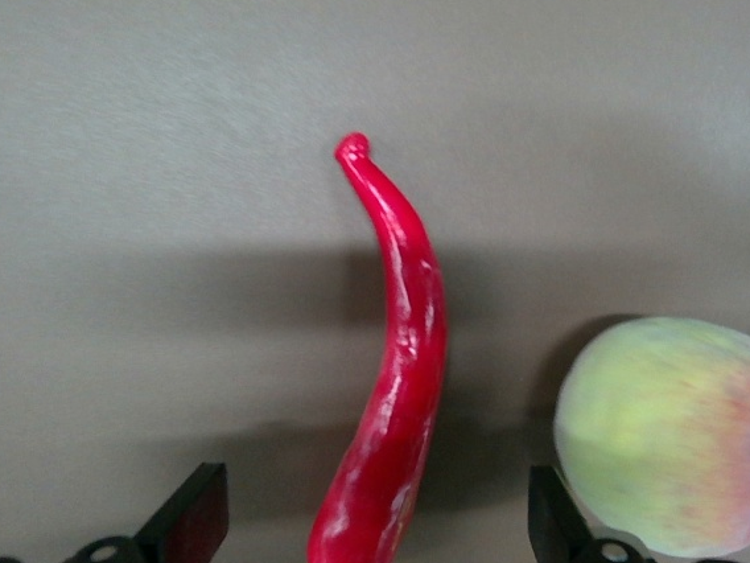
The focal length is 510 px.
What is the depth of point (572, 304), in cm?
20.9
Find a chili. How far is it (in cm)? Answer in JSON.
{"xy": [365, 513], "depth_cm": 16.4}
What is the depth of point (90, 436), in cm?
17.9
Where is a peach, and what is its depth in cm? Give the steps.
Pixel: (676, 418)
Edge pixels: (646, 543), (703, 322)
Size in the image = sqrt((703 - 646)^2 + (543 - 322)^2) = 228 px
Actual size ≈ 7.4 cm
Distance from the camera = focal length * actual size / size in the image = 510 * 7.4 / 228 = 16.6 cm
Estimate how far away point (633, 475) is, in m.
0.15
